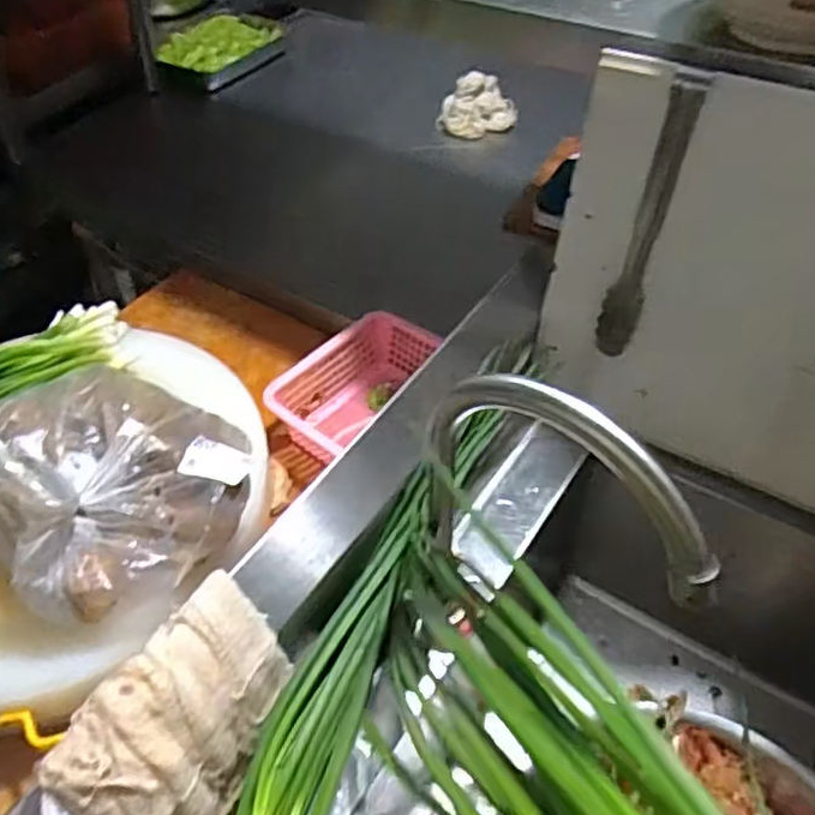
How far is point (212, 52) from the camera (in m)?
1.246
